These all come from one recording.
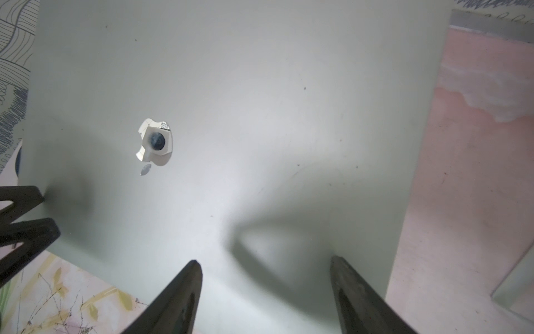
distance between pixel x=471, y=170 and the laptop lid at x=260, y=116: 207 millimetres.
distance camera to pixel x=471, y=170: 173 millimetres.
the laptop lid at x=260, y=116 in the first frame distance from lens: 109 millimetres.
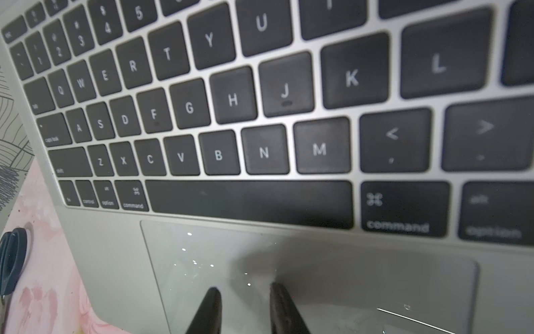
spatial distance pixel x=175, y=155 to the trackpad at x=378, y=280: 90 millimetres.
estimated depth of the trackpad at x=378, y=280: 82 millimetres.
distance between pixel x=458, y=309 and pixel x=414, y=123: 56 millimetres.
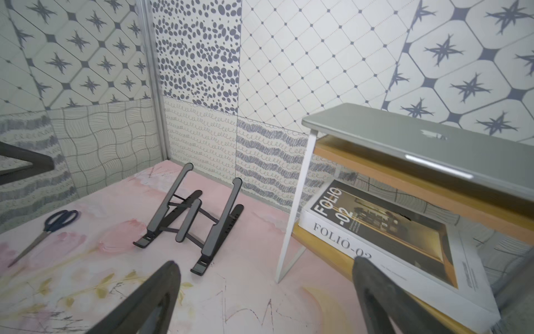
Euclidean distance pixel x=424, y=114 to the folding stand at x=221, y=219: 540 millimetres.
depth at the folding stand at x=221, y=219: 495 millimetres.
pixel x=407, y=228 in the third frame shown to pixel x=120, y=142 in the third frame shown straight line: 920 millimetres.
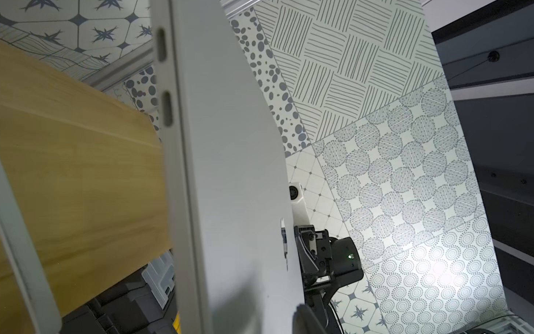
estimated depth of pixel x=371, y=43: 588 millimetres.
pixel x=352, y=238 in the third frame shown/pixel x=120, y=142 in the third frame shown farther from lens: Pixel x=120, y=142 in the third frame shown.
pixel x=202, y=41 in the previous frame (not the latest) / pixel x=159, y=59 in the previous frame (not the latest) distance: 234 millimetres.
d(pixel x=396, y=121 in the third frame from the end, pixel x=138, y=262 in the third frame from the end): 144 millimetres.
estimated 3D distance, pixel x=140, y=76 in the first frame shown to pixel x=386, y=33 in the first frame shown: 153 millimetres.
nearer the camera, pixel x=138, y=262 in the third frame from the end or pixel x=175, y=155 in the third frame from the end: Pixel x=175, y=155 in the third frame from the end.
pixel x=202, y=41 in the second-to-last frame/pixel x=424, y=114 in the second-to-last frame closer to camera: Pixel x=424, y=114 in the second-to-last frame.
